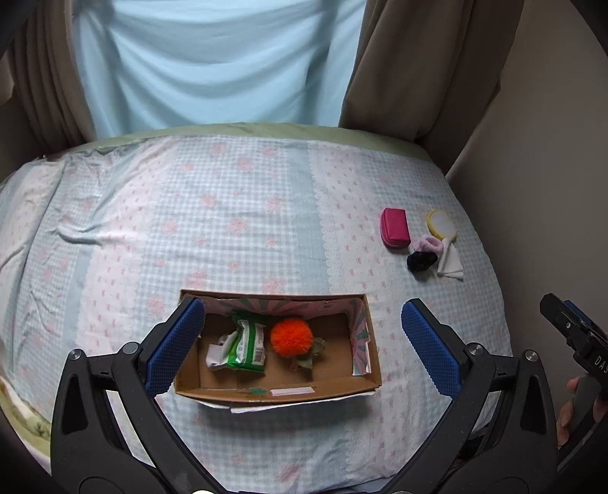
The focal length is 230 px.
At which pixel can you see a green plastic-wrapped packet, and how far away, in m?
(249, 346), 0.358 m

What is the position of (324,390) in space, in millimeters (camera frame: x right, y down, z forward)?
(31, 246, 305)

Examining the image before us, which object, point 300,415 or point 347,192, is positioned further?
point 347,192

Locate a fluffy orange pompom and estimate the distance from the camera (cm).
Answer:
(292, 337), 36.2 cm

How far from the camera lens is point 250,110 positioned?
0.94 metres

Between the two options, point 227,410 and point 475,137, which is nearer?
point 227,410

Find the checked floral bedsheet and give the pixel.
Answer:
(247, 213)

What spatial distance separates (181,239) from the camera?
490 mm

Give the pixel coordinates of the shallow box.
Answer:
(277, 384)

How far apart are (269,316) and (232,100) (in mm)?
903

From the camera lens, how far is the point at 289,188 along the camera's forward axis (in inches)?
24.41

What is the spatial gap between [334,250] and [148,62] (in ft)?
3.44

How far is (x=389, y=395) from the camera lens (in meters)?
0.36

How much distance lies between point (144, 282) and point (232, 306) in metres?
0.23

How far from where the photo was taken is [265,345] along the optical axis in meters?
0.40

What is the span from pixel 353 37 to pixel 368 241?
81.0 centimetres

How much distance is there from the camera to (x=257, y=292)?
1.510 ft

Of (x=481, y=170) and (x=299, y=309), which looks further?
(x=481, y=170)

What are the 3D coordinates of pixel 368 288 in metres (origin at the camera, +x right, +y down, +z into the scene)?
(0.143, 0.124, 0.500)

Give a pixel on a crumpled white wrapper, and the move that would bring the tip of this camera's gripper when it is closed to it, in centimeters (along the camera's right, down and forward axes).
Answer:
(217,352), offset (-15.2, 17.5, 22.1)

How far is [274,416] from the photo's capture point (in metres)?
0.32

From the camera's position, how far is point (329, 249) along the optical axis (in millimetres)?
540
